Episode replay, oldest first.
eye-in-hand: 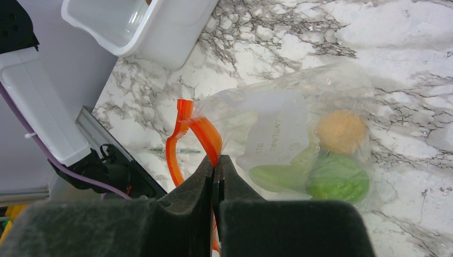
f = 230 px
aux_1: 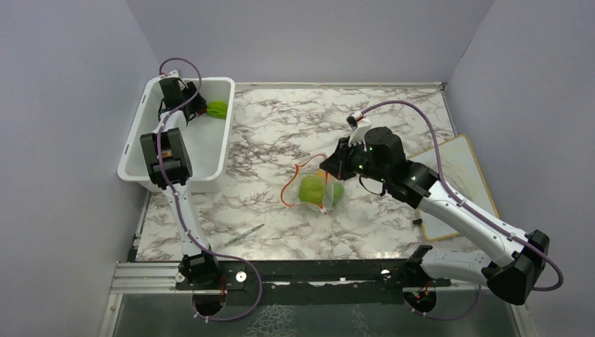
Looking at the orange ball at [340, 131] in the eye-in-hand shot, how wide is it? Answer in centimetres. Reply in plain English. It's about 6 centimetres across.
